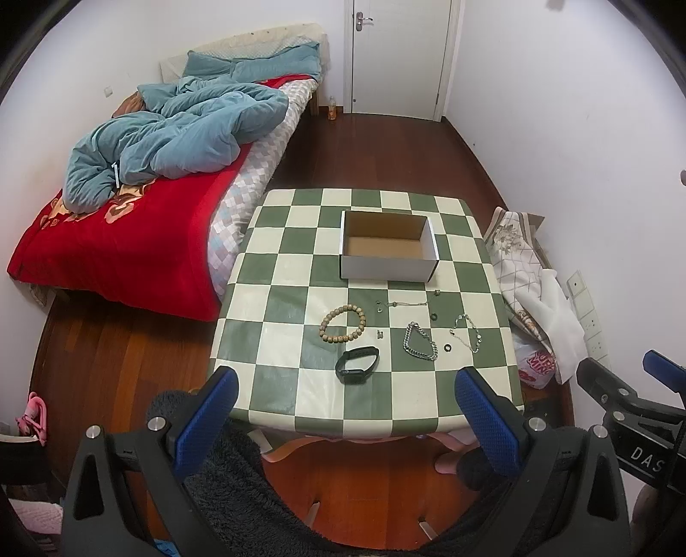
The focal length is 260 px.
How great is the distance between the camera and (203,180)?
62.3 cm

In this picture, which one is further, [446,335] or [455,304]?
[455,304]

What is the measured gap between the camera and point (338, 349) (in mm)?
434

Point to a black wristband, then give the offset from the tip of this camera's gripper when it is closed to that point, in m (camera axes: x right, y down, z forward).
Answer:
[357, 365], offset (0.020, 0.087, 0.290)

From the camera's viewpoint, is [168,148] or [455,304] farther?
[168,148]

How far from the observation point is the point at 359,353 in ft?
1.382

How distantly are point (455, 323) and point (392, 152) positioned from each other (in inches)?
61.75

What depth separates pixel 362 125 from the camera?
6.234ft

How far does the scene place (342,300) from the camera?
48.6cm

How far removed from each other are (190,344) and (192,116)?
90.9 centimetres

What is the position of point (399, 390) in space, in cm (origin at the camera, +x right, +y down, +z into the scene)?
(8.7, 16.1, 39.7)

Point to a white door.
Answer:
(398, 55)

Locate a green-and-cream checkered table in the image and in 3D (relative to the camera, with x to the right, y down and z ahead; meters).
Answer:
[283,386], at (-0.100, 0.154, 0.398)

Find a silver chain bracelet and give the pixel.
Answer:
(419,342)

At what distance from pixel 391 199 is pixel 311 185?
883mm

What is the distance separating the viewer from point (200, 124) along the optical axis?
55.3cm

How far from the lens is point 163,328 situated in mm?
903

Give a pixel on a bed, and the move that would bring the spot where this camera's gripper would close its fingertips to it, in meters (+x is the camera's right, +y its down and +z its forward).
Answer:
(128,240), offset (-0.591, -0.172, 0.395)

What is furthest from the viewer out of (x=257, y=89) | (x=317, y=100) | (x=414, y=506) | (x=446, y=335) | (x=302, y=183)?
(x=317, y=100)

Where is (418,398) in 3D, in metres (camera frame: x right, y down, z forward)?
(0.118, 0.174, 0.389)

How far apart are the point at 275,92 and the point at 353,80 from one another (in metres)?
1.544

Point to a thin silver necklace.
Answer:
[464, 333]

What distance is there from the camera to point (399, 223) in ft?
1.755
